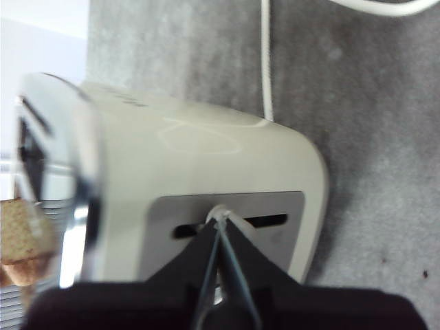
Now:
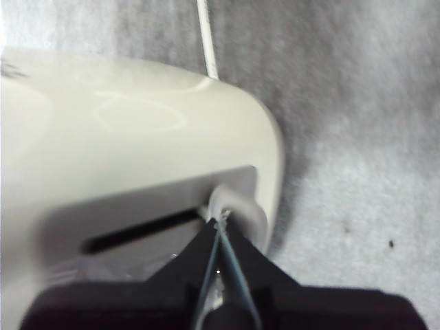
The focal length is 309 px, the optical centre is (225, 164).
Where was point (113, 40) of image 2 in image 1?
[182, 87]
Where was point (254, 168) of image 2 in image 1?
[303, 194]
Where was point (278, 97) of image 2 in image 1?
[325, 140]
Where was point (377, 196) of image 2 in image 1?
[413, 229]
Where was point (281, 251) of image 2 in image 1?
[319, 279]
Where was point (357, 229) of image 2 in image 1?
[394, 259]
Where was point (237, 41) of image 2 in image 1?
[293, 93]
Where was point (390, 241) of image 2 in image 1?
[424, 272]
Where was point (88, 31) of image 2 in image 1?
[161, 79]
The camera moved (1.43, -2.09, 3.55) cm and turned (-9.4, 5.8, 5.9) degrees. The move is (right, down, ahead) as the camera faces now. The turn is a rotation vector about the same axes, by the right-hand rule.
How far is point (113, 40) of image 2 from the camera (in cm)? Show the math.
Same point in image 1: (182, 87)
Lens distortion: small
Corrected for the turn = (182, 87) rotated by (9.4, -5.8, -5.9) degrees = (135, 35)
Disparity in x = 135 - 113 = 22 px
Pixels from centre = 135 - 225 = -90 px
Depth = (focal length * move right - pixels from centre * move ahead) / disparity = (309 * 1.43 - (-90) * 3.55) / 22 = (441.87 - (-319.5)) / 22 = 761.37 / 22 = 34.6 cm
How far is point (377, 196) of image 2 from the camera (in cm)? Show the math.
Same point in image 1: (413, 229)
Lens distortion: small
Corrected for the turn = (413, 229) rotated by (9.4, -5.8, -5.9) degrees = (373, 159)
Disparity in y = 159 - 196 = -37 px
Pixels from centre = 159 - 164 = -5 px
Depth = (focal length * move down - pixels from centre * move ahead) / disparity = (309 * (-2.09) - (-5) * 3.55) / (-37) = (-645.81 - (-17.75)) / (-37) = -628.06 / (-37) = 17.0 cm
